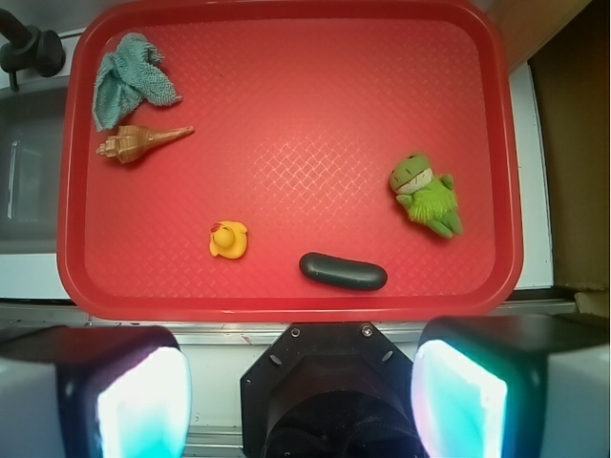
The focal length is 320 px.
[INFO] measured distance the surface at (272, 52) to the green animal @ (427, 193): 8.7 in
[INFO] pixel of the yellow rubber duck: (228, 239)
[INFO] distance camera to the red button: not in the image
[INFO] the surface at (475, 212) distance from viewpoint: 12.7 in
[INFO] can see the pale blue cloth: true
